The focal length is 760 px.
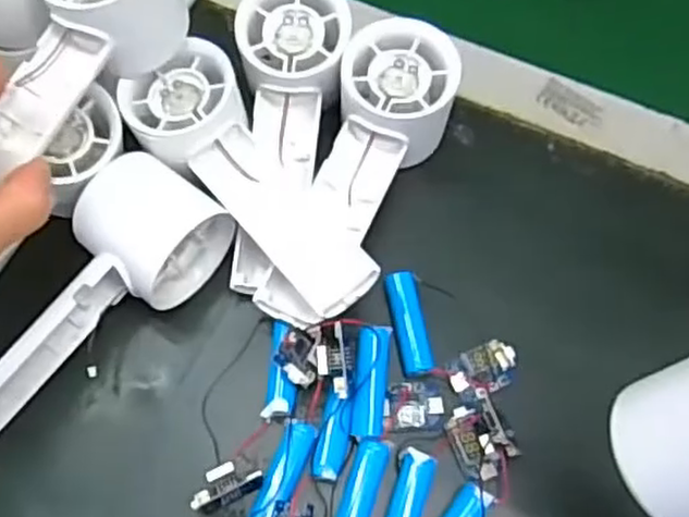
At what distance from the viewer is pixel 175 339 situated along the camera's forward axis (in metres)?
0.372

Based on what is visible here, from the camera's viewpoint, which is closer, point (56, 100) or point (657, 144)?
point (56, 100)

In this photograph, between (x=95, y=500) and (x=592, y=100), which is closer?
(x=95, y=500)

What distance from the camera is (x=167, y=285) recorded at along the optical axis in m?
0.364

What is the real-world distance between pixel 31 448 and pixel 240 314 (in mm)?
117

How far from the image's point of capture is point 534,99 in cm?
43.1

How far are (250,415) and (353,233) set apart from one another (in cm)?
9.9

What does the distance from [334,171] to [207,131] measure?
0.217 ft

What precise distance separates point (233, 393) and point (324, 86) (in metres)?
0.159

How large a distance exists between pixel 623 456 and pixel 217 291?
0.667ft

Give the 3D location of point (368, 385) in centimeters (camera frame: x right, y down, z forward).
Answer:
(1.0, 5.8, 34.9)

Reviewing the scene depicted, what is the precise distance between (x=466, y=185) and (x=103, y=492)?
0.241 meters

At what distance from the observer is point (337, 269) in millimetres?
348

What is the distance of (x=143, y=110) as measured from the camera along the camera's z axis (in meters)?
0.368

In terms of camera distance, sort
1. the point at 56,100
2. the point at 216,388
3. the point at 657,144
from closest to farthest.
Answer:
the point at 56,100, the point at 216,388, the point at 657,144

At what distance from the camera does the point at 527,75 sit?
0.437m

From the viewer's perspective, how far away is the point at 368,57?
38.1 centimetres

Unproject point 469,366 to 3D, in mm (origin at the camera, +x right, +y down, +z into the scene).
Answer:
(58, 51, 365)

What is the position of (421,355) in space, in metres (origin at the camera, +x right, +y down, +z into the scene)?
(0.035, 0.046, 0.363)

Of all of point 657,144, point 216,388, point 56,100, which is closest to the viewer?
point 56,100

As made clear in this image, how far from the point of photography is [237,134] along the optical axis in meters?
0.372

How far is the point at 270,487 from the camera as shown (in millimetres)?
335
